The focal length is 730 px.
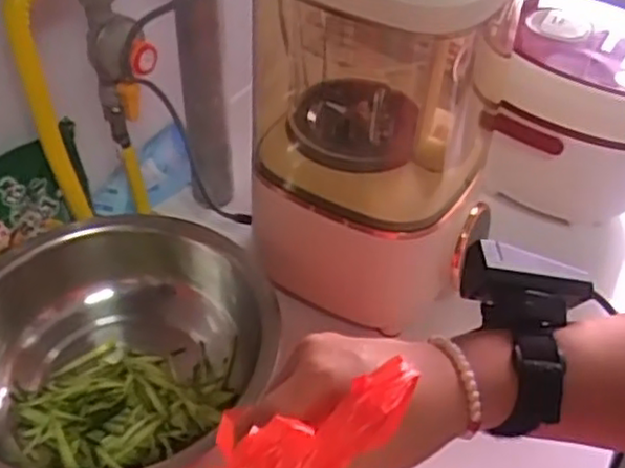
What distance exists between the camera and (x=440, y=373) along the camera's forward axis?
14.71 inches

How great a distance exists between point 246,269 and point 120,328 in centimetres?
14.1

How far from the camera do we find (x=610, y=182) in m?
0.811

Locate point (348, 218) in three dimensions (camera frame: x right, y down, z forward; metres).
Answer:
(0.033, -0.014, 0.663)

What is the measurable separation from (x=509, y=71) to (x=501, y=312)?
437mm

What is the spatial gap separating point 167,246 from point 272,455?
18.80 inches

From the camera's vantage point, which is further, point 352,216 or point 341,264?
point 341,264

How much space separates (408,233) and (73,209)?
1.154 feet

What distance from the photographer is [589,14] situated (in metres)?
0.857

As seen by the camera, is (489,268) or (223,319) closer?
(489,268)

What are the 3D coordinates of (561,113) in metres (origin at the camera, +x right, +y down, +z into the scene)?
(0.270, -0.130, 0.770)

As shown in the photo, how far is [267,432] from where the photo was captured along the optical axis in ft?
0.969

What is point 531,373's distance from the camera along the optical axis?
0.377 m

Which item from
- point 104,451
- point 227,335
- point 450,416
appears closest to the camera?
point 450,416

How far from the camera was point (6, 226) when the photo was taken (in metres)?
0.708

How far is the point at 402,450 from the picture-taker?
1.220 ft

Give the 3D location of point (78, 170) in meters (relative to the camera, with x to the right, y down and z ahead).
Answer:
(-0.236, -0.065, 0.751)

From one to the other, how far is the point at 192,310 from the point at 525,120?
1.344 ft

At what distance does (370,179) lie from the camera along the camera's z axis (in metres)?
0.688

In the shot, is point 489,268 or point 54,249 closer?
point 489,268

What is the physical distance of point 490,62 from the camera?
0.755 metres

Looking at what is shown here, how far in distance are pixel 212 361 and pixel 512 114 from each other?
41.0cm

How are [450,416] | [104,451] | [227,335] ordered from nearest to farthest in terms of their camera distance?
1. [450,416]
2. [104,451]
3. [227,335]
